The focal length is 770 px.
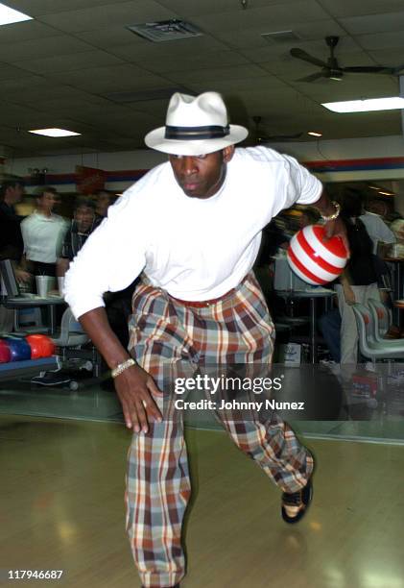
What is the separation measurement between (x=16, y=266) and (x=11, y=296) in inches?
16.0

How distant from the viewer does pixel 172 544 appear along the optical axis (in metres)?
1.98

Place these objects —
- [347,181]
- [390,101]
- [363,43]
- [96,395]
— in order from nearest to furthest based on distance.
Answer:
[96,395], [363,43], [390,101], [347,181]

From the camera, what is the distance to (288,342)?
6.59 metres

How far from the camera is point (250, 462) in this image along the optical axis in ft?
11.5

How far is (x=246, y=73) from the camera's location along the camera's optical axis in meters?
8.22

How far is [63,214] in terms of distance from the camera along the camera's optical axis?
1524 centimetres

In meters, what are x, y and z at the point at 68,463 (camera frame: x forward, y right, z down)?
(3.52, -0.61, 0.78)

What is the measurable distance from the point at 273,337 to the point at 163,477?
62cm

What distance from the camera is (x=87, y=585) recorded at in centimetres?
214

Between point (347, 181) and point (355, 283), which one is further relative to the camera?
point (347, 181)

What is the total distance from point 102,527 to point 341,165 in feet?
36.3

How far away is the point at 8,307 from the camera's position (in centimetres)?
577

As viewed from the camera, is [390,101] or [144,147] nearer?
[390,101]

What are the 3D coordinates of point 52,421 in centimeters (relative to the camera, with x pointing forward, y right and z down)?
(448, -87, 74)

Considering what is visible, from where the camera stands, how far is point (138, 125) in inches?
444

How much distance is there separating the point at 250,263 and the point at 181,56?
18.6 feet

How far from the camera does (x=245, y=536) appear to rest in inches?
101

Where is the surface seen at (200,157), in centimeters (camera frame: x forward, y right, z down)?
(192, 0, -34)

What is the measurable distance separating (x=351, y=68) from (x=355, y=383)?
348 centimetres

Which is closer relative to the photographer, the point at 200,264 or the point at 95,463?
the point at 200,264

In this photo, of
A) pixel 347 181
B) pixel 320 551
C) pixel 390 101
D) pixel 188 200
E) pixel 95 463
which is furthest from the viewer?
pixel 347 181

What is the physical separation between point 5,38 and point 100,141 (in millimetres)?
6026
